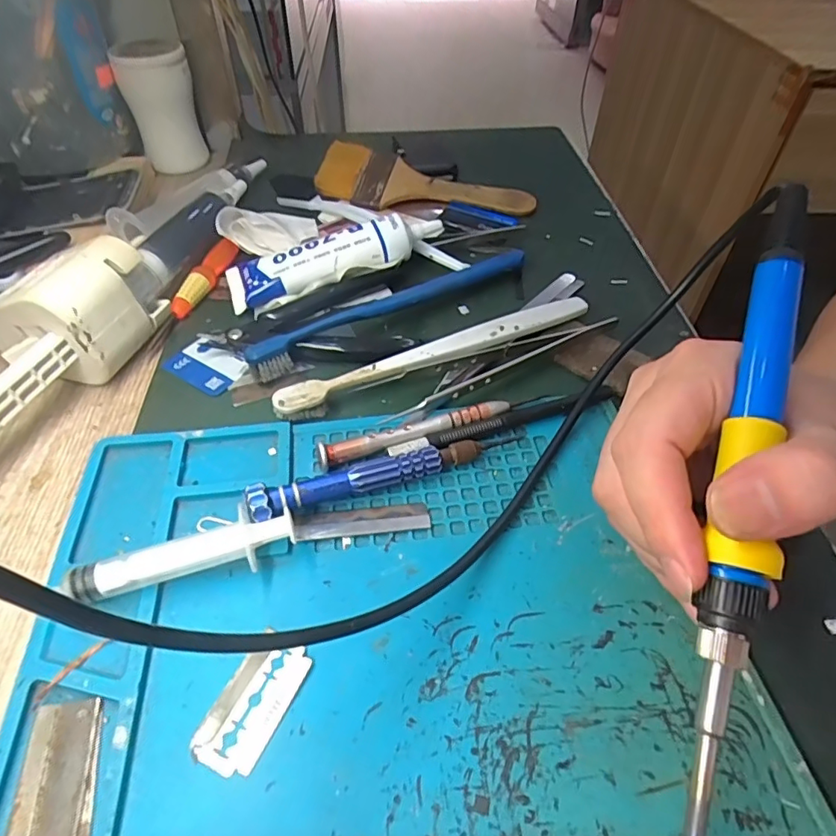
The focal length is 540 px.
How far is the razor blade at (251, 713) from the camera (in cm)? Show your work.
Opposite edges: (298, 647), (222, 777)
True span across the line of sight ≈ 5.0 cm
Span in the image = √((298 - 222)² + (777 - 647)²) = 151 px
Distance = focal length × true span / span in the image = 540 × 5.0 / 151 = 17.9 cm
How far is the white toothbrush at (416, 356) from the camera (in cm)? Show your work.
Opposite edges: (272, 408), (586, 302)
True span across the line of sight ≈ 17.6 cm
Span in the image = √((586 - 272)² + (408 - 302)²) = 331 px
Distance = focal length × true span / span in the image = 540 × 17.6 / 331 = 28.7 cm
